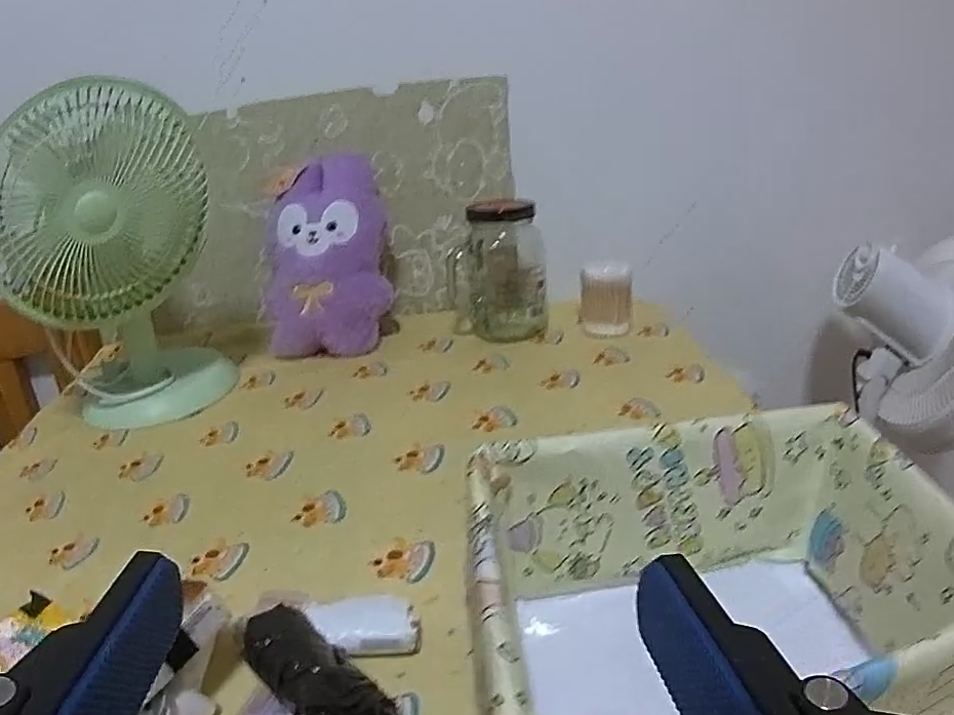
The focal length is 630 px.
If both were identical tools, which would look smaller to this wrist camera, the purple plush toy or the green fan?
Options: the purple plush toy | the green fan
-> the purple plush toy
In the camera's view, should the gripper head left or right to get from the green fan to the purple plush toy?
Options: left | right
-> right
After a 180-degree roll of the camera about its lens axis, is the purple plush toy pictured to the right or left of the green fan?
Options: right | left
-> left
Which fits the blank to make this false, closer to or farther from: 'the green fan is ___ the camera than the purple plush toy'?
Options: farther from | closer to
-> farther from
